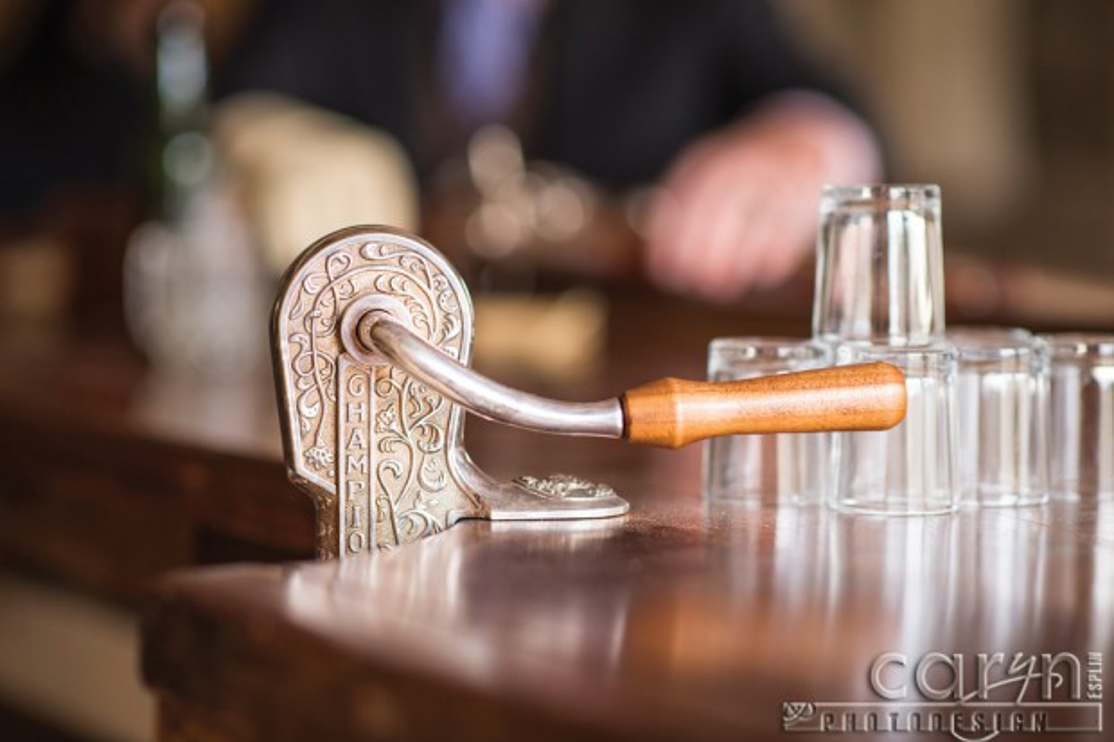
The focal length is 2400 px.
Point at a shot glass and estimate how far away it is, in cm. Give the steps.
Location: (1001, 417)
Endpoints: (994, 327), (1007, 505)
Size in the image = sqrt((1007 - 994)**2 + (505 - 327)**2) = 178 px
Physical size ~ 6.2 cm
Depth = focal length * physical size / size in the image = 2400 * 6.2 / 178 = 83.6 cm
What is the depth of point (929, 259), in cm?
84.8
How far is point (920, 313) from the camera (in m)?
0.841
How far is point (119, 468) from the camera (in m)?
1.164
